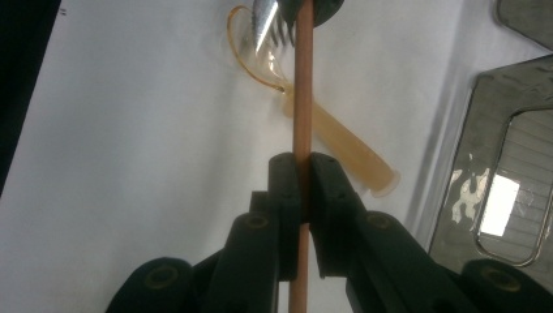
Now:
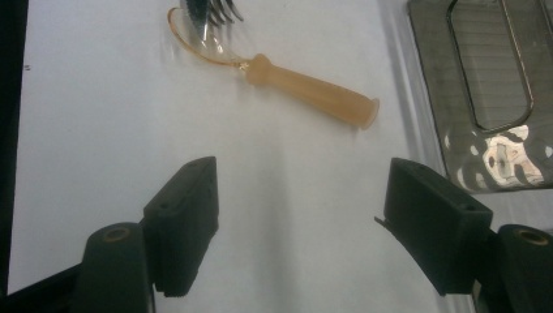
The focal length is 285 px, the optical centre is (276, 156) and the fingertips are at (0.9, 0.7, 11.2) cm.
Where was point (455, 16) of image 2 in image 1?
[517, 122]
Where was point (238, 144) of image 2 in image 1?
[250, 166]
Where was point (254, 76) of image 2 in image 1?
[291, 109]
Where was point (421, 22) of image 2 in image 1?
[481, 103]
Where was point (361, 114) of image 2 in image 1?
[378, 181]
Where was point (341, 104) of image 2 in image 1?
[362, 166]
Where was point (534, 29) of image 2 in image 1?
out of view
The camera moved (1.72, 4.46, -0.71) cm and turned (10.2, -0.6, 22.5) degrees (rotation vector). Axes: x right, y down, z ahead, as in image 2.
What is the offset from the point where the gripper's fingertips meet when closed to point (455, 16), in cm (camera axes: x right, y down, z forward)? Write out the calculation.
Match in image 1: (517, 122)
Lens distortion: small
Corrected for the turn = (517, 122) rotated by (-10.2, 0.6, -22.5) degrees = (493, 84)
Disparity in y = 84 − 16 = 68 px
Pixels from centre = 84 − 156 = -72 px
Depth = (focal length × move down − pixels from centre × move ahead) / disparity = (285 × 4.46 − (-72) × (-0.71)) / 68 = (1271.1 − 51.12) / 68 = 1219.98 / 68 = 17.9 cm
Right of the camera ≈ 11.4 cm
Down from the camera ≈ -8.9 cm
From the fingertips = (right, down, depth) − fingertips = (11.4, -8.9, 17.9) − (0.9, 0.7, 11.2) = (10.5, -9.6, 6.7) cm
Is that point where the fingertips would close? no
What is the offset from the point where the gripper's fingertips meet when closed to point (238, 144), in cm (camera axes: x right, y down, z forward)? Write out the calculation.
Match in image 1: (250, 166)
Lens distortion: small
Corrected for the turn = (250, 166) rotated by (-10.2, 0.6, -22.5) degrees = (268, 225)
Disparity in y = 225 − 144 = 81 px
Pixels from centre = 225 − 156 = 69 px
Depth = (focal length × move down − pixels from centre × move ahead) / disparity = (285 × 4.46 − 69 × (-0.71)) / 81 = (1271.1 − (-48.99)) / 81 = 1320.09 / 81 = 16.3 cm
Right of the camera = (x − centre x) × depth / focal length = (238 − 276) × 16.3 / 285 = -2.2 cm
Down from the camera = (y − centre y) × depth / focal length = (144 − 156) × 16.3 / 285 = -0.7 cm
From the fingertips = (right, down, depth) − fingertips = (-2.2, -0.7, 16.3) − (0.9, 0.7, 11.2) = (-3.1, -1.4, 5.1) cm
Is that point where the fingertips would close? no
